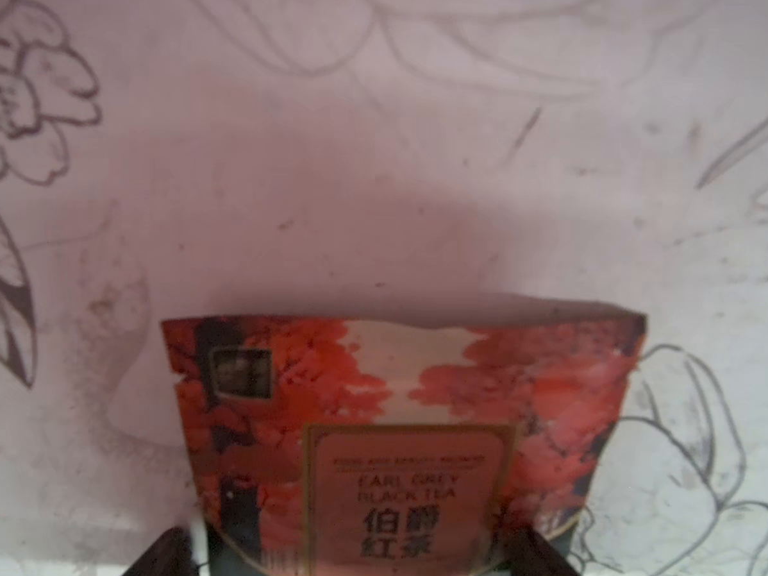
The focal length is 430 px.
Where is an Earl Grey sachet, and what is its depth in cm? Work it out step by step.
Position in the image: (400, 467)
Edge pixels: (197, 491), (587, 487)
Apparent span = √((587 - 197)² + (491 - 487)²) = 390 px
Real span ≈ 7.7 cm
Distance = focal length · real span / apparent span = 430 · 7.7 / 390 = 8.5 cm
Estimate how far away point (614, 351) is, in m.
0.073
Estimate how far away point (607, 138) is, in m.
0.062
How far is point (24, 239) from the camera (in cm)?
6.8
